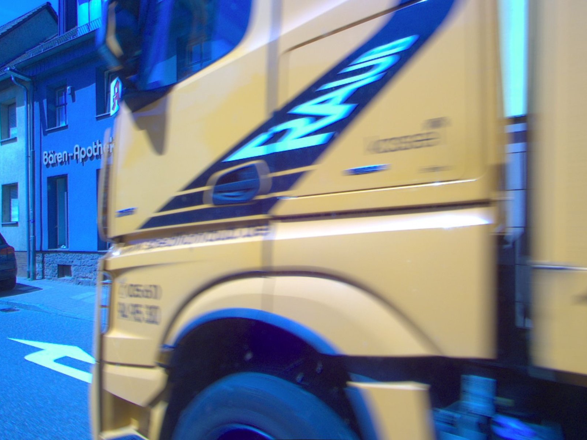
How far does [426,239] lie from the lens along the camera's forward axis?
1.48 metres

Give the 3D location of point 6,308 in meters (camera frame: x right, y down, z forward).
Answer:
(-6.02, 1.80, 7.68)

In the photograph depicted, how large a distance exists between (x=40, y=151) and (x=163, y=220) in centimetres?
1195

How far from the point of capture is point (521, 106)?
4.34 feet

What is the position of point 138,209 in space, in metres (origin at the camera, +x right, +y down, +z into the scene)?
(-0.82, -0.05, 1.92)

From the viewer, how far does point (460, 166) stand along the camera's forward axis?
115 cm

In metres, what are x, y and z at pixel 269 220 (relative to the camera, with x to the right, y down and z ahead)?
(-0.09, 0.00, 1.35)

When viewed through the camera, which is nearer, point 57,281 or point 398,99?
point 398,99

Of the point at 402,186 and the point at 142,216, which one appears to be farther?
the point at 142,216

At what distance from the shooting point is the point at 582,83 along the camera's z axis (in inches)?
46.3

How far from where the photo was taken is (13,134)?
1258 cm

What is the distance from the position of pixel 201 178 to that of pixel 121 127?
0.80 meters

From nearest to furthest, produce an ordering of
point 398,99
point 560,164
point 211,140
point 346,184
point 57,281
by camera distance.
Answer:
point 560,164 < point 398,99 < point 211,140 < point 346,184 < point 57,281

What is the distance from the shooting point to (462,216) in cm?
113

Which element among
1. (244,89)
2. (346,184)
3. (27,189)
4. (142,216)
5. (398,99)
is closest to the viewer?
(398,99)

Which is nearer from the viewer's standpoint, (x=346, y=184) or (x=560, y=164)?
(x=560, y=164)

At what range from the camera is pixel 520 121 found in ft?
4.31

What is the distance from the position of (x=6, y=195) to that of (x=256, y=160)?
1476cm

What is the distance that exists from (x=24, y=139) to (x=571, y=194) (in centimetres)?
1443

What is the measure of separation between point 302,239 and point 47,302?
27.2 feet

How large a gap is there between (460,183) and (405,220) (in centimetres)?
38

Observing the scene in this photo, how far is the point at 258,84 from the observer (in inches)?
49.8

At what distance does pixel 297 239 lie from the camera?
1648 millimetres
